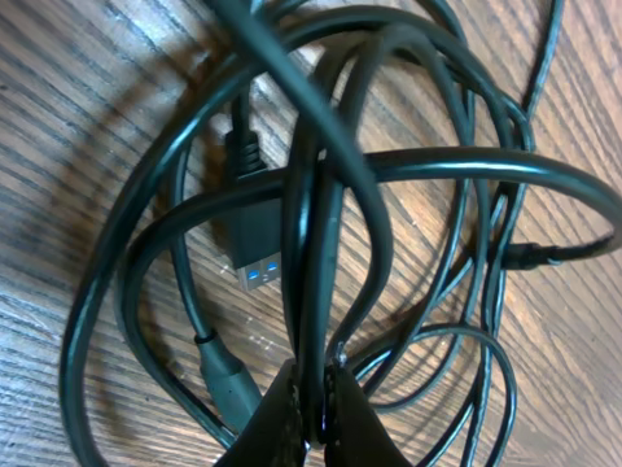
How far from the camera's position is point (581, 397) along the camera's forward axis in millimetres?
306

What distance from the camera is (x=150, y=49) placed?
0.09 m

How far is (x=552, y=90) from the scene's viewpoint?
0.17 m

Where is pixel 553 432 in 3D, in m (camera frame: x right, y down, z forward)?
(0.179, 0.147, 0.302)

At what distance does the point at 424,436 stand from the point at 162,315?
0.510 ft

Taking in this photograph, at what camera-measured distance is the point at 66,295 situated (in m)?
0.10

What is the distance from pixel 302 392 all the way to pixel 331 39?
0.09 metres

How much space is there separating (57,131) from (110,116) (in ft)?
0.04

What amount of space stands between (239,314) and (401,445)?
0.12 meters

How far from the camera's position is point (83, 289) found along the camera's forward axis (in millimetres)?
95

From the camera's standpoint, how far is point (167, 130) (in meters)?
0.10

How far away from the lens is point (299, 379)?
3.26 inches

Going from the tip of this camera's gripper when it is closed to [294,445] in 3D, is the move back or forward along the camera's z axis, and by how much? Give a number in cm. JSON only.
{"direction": "back", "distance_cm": 3.0}

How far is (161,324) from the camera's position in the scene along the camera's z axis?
4.59 inches

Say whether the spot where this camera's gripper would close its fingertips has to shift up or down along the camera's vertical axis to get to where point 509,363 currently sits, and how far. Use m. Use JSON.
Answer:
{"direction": "down", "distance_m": 0.033}

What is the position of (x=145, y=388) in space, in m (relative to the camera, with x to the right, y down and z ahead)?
(-0.047, 0.044, 0.121)

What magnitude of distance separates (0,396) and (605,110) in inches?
9.94

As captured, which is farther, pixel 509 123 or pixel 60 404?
pixel 509 123

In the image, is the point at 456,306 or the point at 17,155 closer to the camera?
the point at 17,155

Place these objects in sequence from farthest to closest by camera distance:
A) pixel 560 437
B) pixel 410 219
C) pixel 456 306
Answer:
pixel 560 437, pixel 456 306, pixel 410 219

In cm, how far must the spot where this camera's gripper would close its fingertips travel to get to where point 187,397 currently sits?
5.0

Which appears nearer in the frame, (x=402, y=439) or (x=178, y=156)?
(x=178, y=156)

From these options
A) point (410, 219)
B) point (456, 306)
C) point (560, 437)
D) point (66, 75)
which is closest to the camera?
point (66, 75)

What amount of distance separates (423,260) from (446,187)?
0.096ft

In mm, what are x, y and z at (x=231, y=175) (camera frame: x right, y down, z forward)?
(-20, -15, 108)

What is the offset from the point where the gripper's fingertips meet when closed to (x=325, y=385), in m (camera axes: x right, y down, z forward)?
(0.001, -0.003, -0.009)

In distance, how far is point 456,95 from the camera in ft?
0.43
